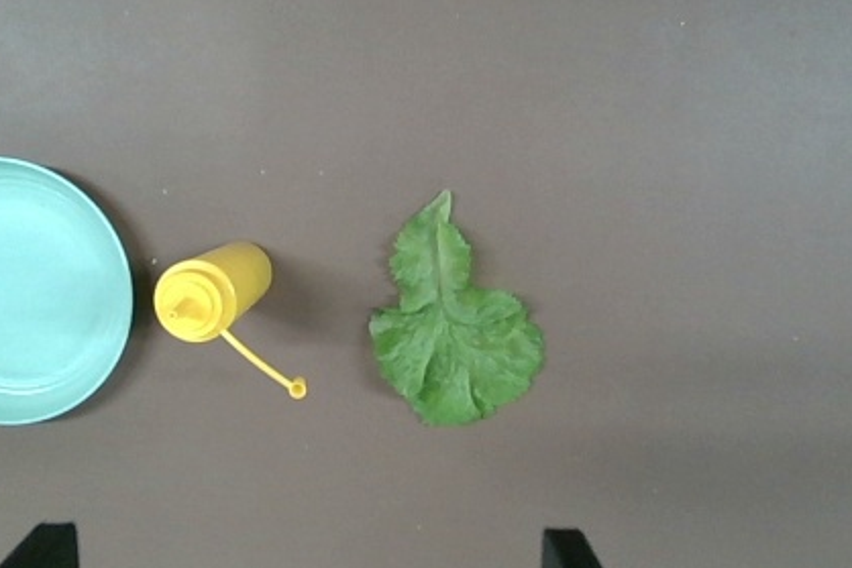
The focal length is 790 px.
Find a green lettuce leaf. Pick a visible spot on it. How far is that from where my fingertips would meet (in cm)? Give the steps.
Where the fingertips would meet: pixel (317, 546), depth ≈ 16.4 cm
Green lettuce leaf: pixel (455, 334), depth ≈ 57.6 cm
Forward = object depth − fingertip depth = 57.6 − 16.4 = 41.2 cm
Right of the fingertips ≈ 7.3 cm
Down from the fingertips ≈ -0.5 cm
Straight-line distance = √(forward² + right² + down²) = √(41.2² + 7.3² + (-0.5)²) = 41.8 cm
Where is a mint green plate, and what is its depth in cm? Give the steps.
Location: (3, 290)
Opposite edges: (0, 157), (0, 424)
Apparent span = 424 − 157 = 267 px
True span ≈ 19.8 cm
Distance = focal length × true span ÷ apparent span = 790 × 19.8 ÷ 267 = 58.6 cm
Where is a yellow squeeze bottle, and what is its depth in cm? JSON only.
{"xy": [215, 294], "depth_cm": 43.8}
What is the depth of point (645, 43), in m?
0.558
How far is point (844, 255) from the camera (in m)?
0.570
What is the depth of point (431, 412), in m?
0.586
